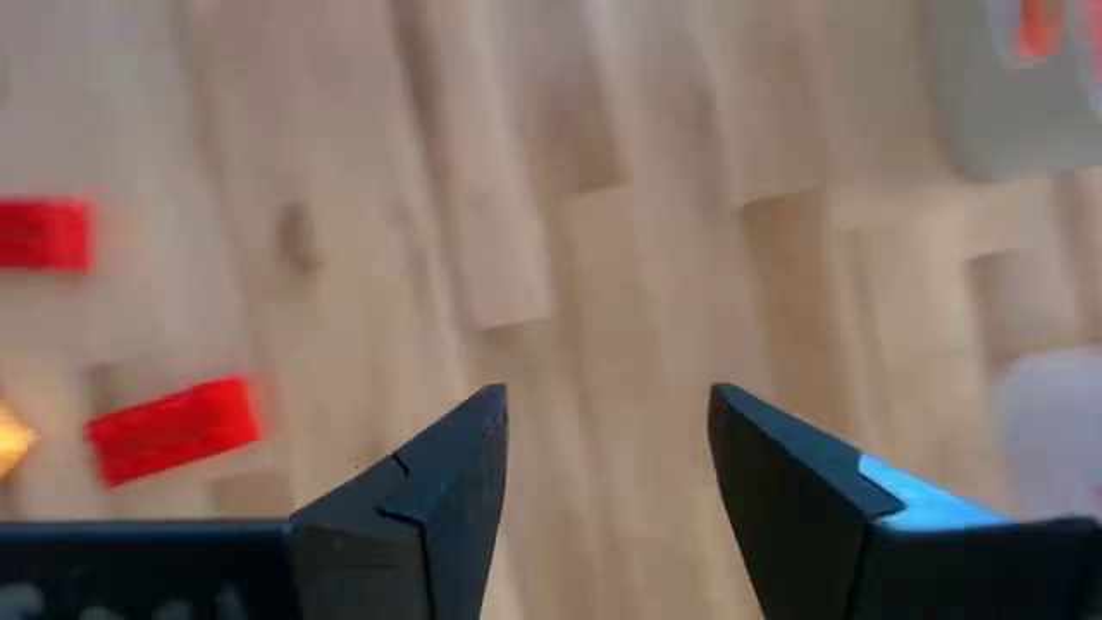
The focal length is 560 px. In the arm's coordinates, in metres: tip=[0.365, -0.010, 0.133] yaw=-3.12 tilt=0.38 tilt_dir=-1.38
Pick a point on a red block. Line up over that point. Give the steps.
Red block: pixel (162, 433)
Where the gripper would land: (606, 359)
Error right in the picture ≈ -0.190 m
Error up in the picture ≈ -0.031 m
Picture right, in the arm's axes = (cos(yaw), sin(yaw)) = (cos(-3.12), sin(-3.12)) = (-1.000, -0.022)
Picture up, in the arm's axes = (-sin(yaw), cos(yaw)) = (0.022, -1.000)
Move = error right * picture right + error up * picture up = -0.190 * (-1.000, -0.022) + (-0.031) * (0.022, -1.000) = (0.189, 0.035) m
Target = tip + move = (0.365, -0.010) + (0.189, 0.035) = (0.554, 0.025) m
Length of the move = sqrt(0.189^2 + 0.035^2) = 0.192 m
Lined up before moving (within 0.02 m)? 0.192 >= 0.02, so no
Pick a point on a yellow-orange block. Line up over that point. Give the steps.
Yellow-orange block: pixel (18, 436)
Where the gripper would land: (606, 359)
Error right in the picture ≈ -0.269 m
Error up in the picture ≈ -0.035 m
Picture right, in the arm's axes = (cos(yaw), sin(yaw)) = (cos(-3.12), sin(-3.12)) = (-1.000, -0.022)
Picture up, in the arm's axes = (-sin(yaw), cos(yaw)) = (0.022, -1.000)
Move = error right * picture right + error up * picture up = -0.269 * (-1.000, -0.022) + (-0.035) * (0.022, -1.000) = (0.268, 0.041) m
Target = tip + move = (0.365, -0.010) + (0.268, 0.041) = (0.633, 0.031) m
Length of the move = sqrt(0.268^2 + 0.041^2) = 0.271 m
Lined up before moving (within 0.02 m)? 0.271 >= 0.02, so no
